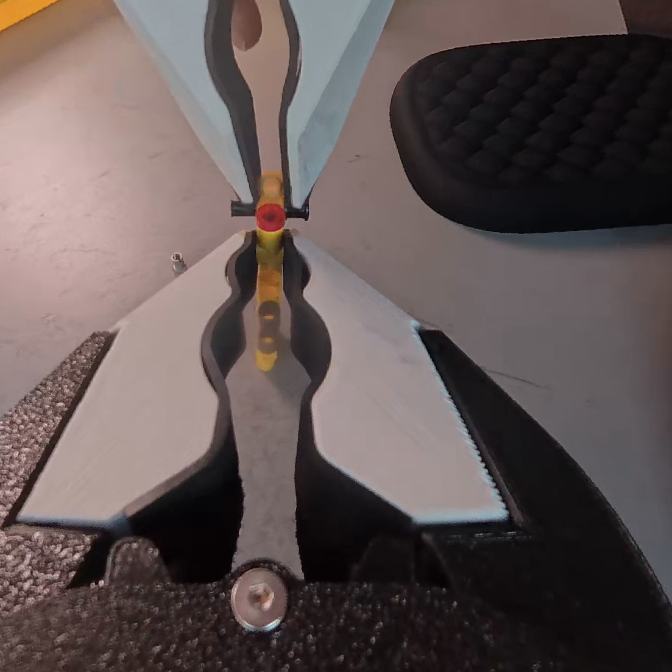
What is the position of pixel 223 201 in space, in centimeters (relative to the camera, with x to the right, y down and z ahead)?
(-5.9, -7.1, 24.1)

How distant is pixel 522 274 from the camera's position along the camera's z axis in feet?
0.77

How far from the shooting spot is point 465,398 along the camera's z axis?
8.7 cm

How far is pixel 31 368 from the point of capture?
19.4 centimetres

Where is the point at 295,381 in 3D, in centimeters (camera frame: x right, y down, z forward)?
(-1.8, 1.7, 20.4)

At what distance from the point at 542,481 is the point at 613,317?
0.591 ft

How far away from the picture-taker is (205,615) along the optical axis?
0.172 feet

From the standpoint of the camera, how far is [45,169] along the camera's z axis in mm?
241

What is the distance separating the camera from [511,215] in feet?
0.77

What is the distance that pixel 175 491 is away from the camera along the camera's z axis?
0.07m

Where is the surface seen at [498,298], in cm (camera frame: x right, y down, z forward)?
(7.0, -1.9, 22.9)

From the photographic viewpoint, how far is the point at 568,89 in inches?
10.38

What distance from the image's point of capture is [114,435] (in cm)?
7.3
